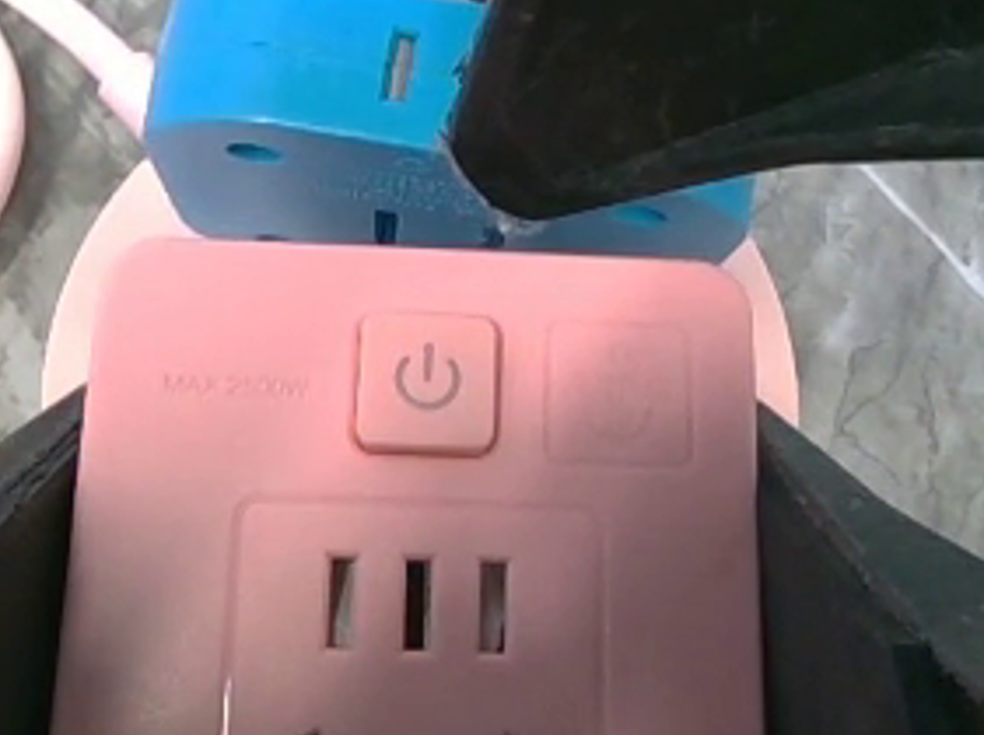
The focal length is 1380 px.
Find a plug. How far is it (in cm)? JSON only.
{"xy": [306, 89], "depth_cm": 13.1}
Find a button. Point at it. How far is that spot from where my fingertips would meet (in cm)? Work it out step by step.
Where the fingertips would meet: at (430, 420), depth ~ 14.9 cm
Button: at (425, 362), depth ~ 11.9 cm
Forward = object depth - fingertip depth = 11.9 - 14.9 = -3.0 cm
Right of the fingertips ~ 0.1 cm
Down from the fingertips ~ -0.9 cm
Straight-line distance = sqrt(forward**2 + right**2 + down**2) = sqrt((-3.0)**2 + 0.1**2 + (-0.9)**2) = 3.1 cm
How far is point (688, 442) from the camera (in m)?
0.119
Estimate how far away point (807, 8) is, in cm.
10.6
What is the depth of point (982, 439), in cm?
21.6
